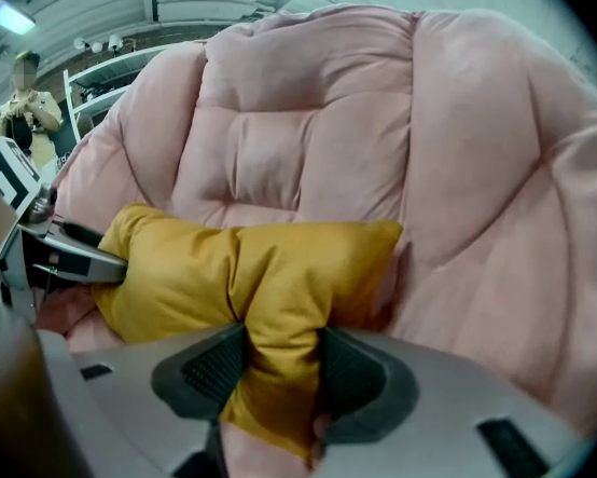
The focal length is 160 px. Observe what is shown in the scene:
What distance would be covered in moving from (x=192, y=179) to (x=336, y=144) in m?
0.21

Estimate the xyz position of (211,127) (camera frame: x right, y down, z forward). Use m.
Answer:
(-0.131, -0.174, 0.205)

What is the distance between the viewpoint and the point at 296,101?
7.18 inches

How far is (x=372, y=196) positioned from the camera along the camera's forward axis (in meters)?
0.14

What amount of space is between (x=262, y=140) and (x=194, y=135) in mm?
128

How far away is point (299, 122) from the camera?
0.611ft

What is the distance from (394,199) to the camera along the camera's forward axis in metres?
0.14

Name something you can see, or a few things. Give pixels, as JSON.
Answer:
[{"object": "person", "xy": [26, 105]}, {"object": "pillow", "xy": [263, 278]}]

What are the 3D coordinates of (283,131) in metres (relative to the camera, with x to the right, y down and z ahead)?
(-0.017, -0.139, 0.189)

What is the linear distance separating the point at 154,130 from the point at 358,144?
310 millimetres

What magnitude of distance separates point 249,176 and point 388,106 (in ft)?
0.62

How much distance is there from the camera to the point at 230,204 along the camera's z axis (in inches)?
9.13

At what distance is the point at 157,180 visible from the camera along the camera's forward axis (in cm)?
21.2

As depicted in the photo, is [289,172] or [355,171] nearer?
[355,171]

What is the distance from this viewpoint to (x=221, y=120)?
0.20 meters

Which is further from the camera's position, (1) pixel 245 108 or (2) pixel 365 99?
(1) pixel 245 108

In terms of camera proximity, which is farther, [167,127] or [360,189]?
[167,127]

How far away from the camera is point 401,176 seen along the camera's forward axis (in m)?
0.14
